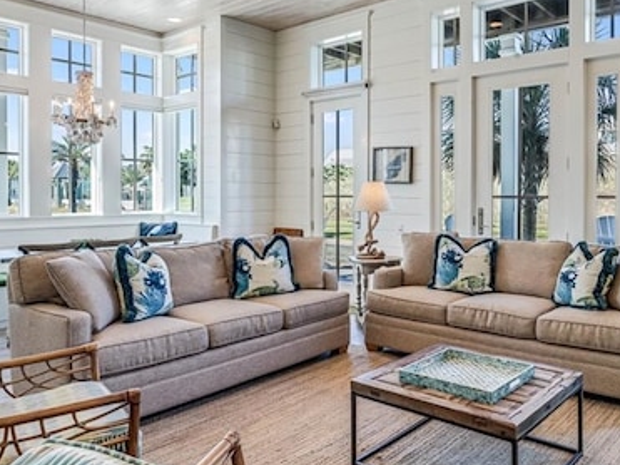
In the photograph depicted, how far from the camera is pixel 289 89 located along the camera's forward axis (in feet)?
22.6

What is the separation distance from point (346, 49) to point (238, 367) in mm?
4074

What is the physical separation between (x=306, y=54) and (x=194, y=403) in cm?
452

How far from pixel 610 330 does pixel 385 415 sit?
1.43 metres

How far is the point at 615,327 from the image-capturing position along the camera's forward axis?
3.23m

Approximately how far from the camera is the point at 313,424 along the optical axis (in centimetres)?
315

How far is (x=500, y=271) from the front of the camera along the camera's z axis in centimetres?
426

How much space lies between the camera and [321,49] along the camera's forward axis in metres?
6.61

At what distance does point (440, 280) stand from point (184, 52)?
4610 mm

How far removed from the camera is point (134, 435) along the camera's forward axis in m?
1.91

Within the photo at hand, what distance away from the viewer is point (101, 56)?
6.71 metres

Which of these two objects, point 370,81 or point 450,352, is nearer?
point 450,352

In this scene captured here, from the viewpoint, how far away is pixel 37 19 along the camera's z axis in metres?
6.15

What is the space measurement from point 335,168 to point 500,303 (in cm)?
309

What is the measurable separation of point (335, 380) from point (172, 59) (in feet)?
16.8

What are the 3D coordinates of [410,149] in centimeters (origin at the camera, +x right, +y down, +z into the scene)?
(103, -84, 563)

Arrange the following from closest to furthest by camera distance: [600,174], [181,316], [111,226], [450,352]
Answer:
[450,352], [181,316], [600,174], [111,226]

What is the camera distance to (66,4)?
615 cm

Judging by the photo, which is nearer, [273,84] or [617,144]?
[617,144]

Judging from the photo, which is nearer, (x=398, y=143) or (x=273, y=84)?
(x=398, y=143)

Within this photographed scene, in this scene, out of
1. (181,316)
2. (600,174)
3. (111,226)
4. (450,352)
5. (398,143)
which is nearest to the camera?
(450,352)

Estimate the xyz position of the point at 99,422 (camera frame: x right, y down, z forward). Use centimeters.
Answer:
(-76, 69, 214)

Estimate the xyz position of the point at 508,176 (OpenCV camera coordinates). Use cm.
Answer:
(182, -51, 499)
